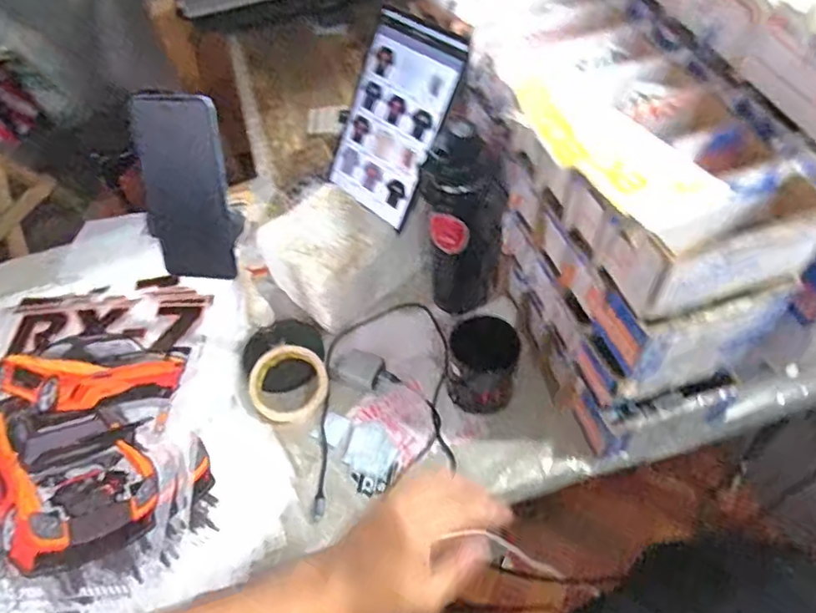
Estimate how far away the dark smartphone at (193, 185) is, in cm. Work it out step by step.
Edge pixels: (171, 92), (208, 278)
Physical size across the view ~ 17.8 cm
Size in the image = sqrt((208 - 171)**2 + (278 - 92)**2) = 190 px
Focal length ~ 610 px
Depth = focal length * physical size / size in the image = 610 * 17.8 / 190 = 57.1 cm
